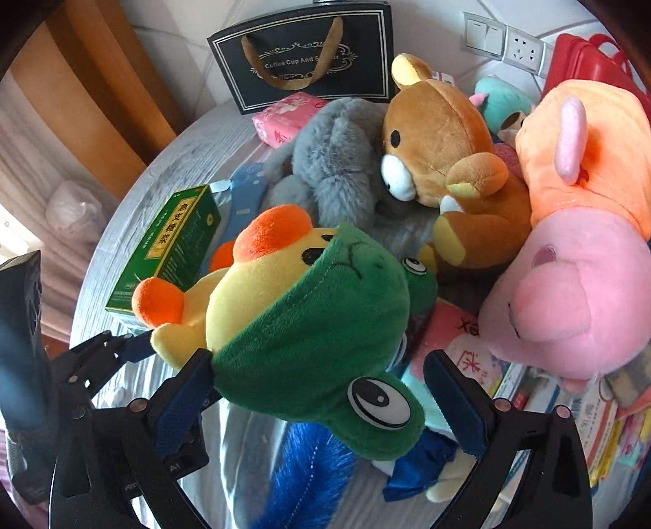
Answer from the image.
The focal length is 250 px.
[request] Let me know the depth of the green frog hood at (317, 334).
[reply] ~8.8 centimeters
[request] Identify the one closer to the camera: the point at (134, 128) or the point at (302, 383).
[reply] the point at (302, 383)
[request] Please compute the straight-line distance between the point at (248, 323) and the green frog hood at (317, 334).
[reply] ~2.6 centimeters
